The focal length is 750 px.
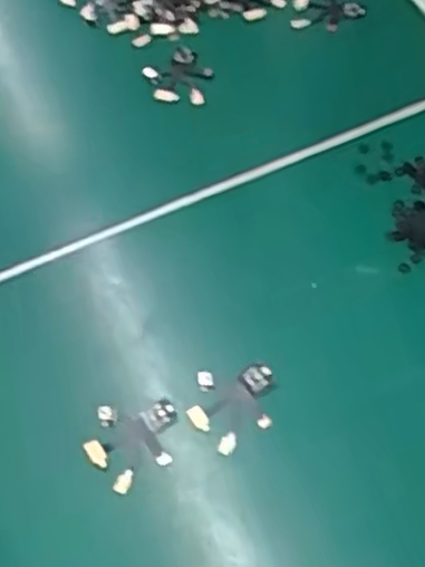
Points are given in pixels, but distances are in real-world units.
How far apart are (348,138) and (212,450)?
16.4 cm

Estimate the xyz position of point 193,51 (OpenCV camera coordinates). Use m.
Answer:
(-0.009, -0.119, 0.397)

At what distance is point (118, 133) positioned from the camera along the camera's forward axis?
40.0cm

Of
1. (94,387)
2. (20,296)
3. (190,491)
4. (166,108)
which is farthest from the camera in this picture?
(166,108)

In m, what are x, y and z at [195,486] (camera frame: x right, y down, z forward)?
(-0.006, 0.073, 0.267)

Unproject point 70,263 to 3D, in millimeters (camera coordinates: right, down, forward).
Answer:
(-61, -8, 329)

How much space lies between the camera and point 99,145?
40.8cm

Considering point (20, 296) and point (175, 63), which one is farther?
point (175, 63)

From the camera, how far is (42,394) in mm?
295

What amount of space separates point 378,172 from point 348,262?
5.2 cm

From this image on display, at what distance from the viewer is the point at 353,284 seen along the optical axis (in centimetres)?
30.8

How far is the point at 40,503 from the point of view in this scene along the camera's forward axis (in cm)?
26.9

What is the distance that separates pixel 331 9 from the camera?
0.41 m

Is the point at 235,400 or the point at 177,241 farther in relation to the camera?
the point at 177,241

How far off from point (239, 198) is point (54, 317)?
0.10 meters

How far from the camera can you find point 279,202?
33.3 cm

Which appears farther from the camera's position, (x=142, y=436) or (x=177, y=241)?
(x=177, y=241)

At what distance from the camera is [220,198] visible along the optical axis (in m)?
0.34

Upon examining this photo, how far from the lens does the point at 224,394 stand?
0.28 meters

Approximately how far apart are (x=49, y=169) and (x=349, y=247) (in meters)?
0.18

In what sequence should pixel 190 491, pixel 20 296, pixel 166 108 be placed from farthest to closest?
pixel 166 108
pixel 20 296
pixel 190 491

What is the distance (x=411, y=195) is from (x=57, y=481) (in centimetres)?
19.1
